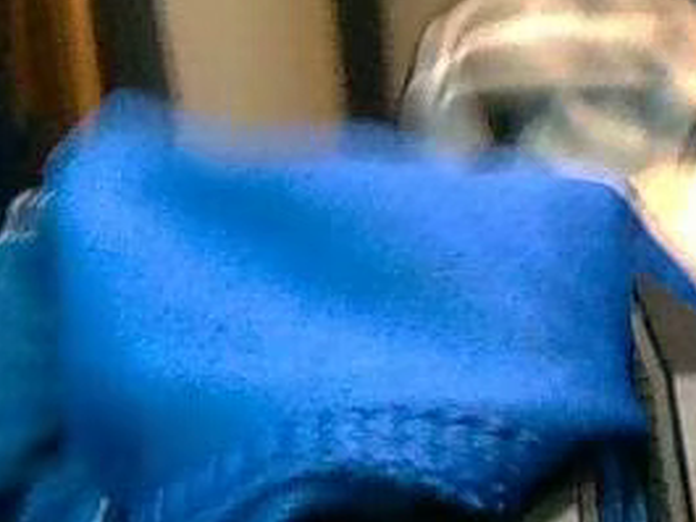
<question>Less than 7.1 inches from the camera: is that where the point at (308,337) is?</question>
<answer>Yes</answer>
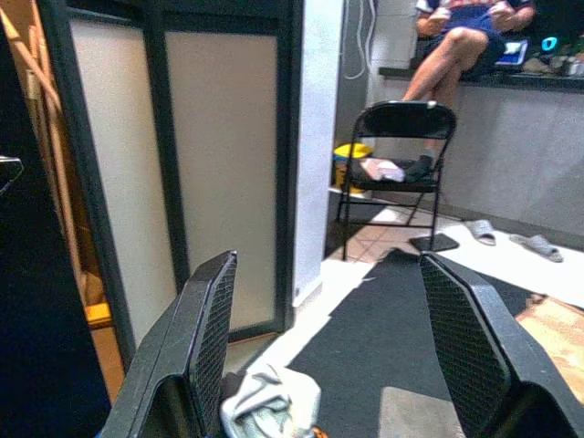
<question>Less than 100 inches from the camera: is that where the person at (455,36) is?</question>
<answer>Yes</answer>
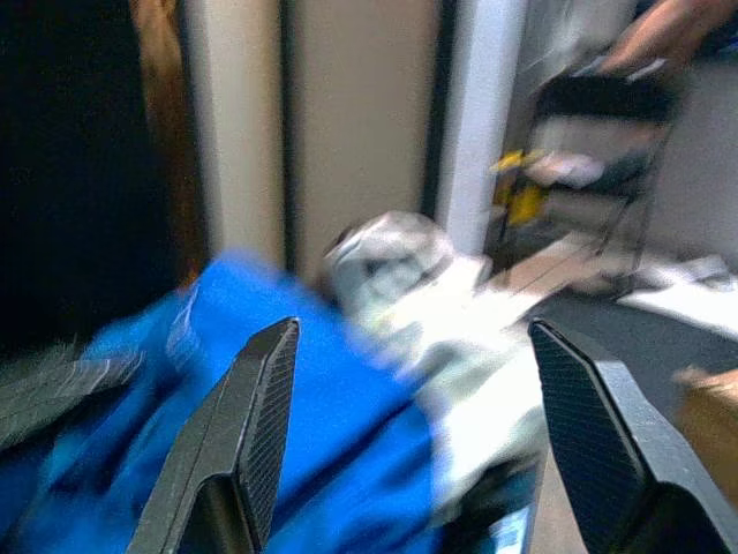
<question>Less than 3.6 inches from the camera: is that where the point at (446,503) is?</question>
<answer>No</answer>
